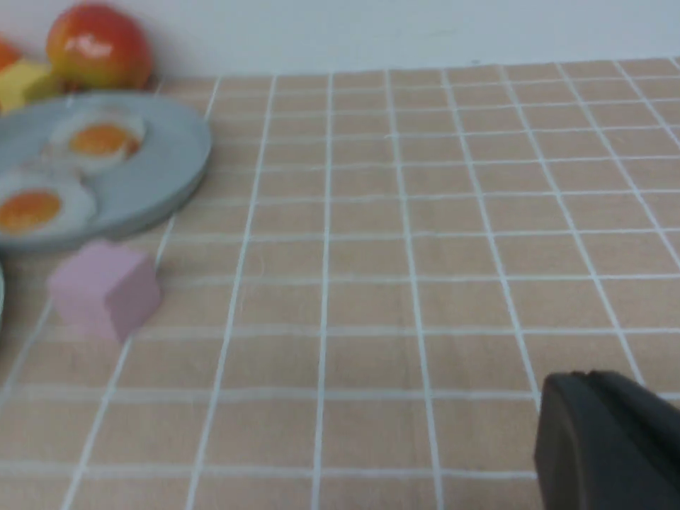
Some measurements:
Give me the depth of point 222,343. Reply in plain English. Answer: The range from the camera to point 222,343 is 31.3 centimeters.
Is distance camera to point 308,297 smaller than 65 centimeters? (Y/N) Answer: Y.
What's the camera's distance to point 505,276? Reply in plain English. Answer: The photo places point 505,276 at a depth of 34.6 centimeters.
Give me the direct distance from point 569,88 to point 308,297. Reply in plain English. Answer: The direct distance between point 569,88 and point 308,297 works out to 31.2 centimeters.
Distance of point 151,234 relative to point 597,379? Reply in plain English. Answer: Measured point to point, point 597,379 and point 151,234 are 32.3 centimeters apart.
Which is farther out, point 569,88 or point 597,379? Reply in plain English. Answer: Of point 569,88 and point 597,379, the one sitting further away is point 569,88.
